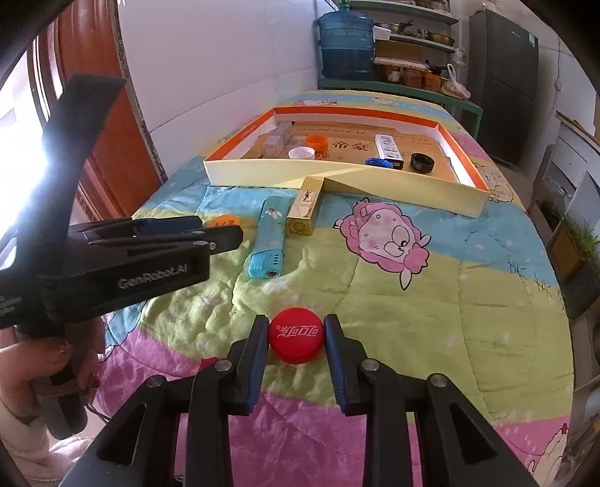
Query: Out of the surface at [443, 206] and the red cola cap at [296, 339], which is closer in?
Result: the red cola cap at [296, 339]
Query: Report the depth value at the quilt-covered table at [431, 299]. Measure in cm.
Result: 13.3 cm
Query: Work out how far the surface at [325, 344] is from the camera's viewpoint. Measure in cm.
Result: 11.2 cm
